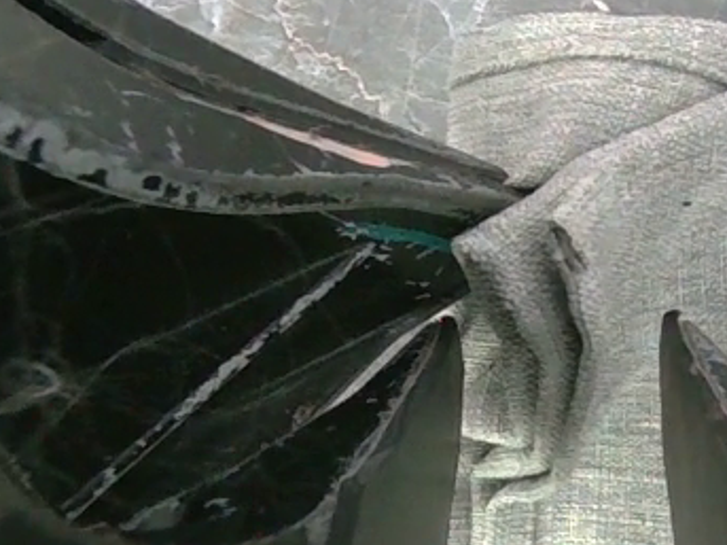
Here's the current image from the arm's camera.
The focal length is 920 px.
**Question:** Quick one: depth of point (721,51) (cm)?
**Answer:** Somewhere near 15.6 cm.

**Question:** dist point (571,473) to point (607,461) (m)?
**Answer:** Around 0.007 m.

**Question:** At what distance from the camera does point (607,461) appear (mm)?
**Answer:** The depth is 165 mm.

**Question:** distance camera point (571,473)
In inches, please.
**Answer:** 6.6 in or so.

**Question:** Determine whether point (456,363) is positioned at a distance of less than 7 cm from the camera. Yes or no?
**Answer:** no

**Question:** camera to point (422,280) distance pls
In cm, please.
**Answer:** Its depth is about 13.7 cm.

